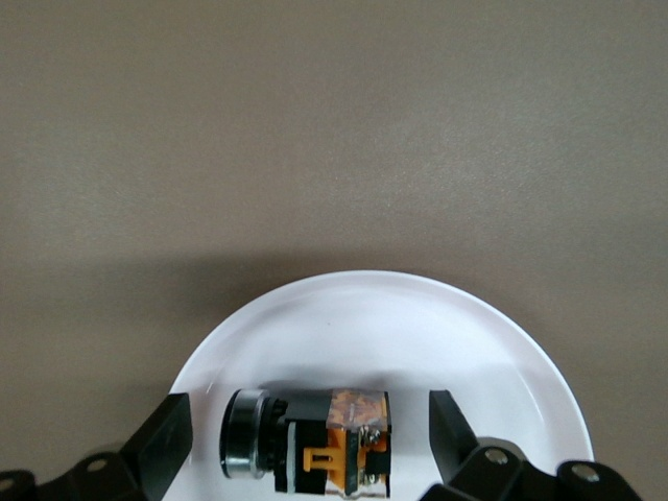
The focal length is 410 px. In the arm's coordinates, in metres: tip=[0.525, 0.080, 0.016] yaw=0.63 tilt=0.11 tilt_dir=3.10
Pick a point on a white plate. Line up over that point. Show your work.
White plate: pixel (404, 334)
Where the gripper would land: (309, 399)
Error right in the image ≈ 0.040 m
Error up in the image ≈ 0.023 m
Image right, in the arm's axes = (cos(yaw), sin(yaw)) = (cos(0.63), sin(0.63)) = (0.808, 0.589)
Image up, in the arm's axes = (-sin(yaw), cos(yaw)) = (-0.589, 0.808)
Move = error right × image right + error up × image up = 0.040 × (0.808, 0.589) + 0.023 × (-0.589, 0.808) = (0.019, 0.042) m
New position = tip + move = (0.525, 0.080) + (0.019, 0.042) = (0.544, 0.122) m
Length of the move = √(0.019² + 0.042²) = 0.046 m
Lined up to begin with (within 0.02 m)? 0.046 ≥ 0.02, so no
